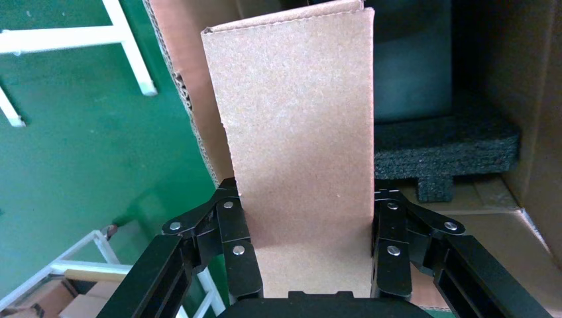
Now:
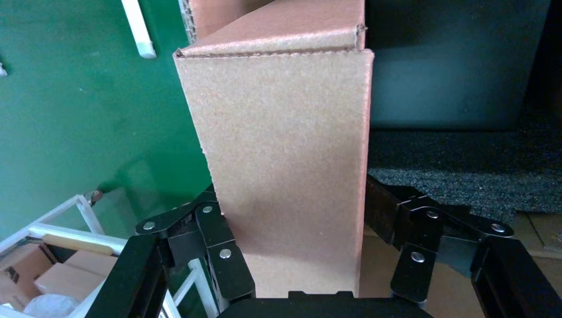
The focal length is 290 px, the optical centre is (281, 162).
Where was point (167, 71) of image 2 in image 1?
[169, 105]
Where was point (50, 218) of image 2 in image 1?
[70, 255]
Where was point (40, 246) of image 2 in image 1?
[62, 282]
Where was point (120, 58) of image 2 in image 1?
[126, 98]
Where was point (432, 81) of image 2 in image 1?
[379, 82]
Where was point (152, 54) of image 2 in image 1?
[153, 92]
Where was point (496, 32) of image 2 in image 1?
[419, 38]
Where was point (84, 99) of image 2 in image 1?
[95, 140]
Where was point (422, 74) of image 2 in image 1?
hidden
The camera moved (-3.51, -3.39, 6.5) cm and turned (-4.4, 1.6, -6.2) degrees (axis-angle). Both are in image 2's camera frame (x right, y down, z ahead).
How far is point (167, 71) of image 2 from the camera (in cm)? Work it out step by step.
In image 1: (169, 105)
Lens distortion: small
With the camera's turn undone = (169, 105) rotated by (4.4, -1.6, 6.2) degrees = (166, 68)
Parallax in y = 68 − 71 = -3 px, too small to triangulate
Depth by eye ≈ 120.3 cm
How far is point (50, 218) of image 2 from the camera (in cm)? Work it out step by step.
In image 1: (70, 255)
Lens distortion: small
With the camera's turn undone = (70, 255) rotated by (4.4, -1.6, 6.2) degrees = (54, 209)
Parallax in y = 209 − 218 = -9 px, too small to triangulate
Depth by eye ≈ 157.3 cm
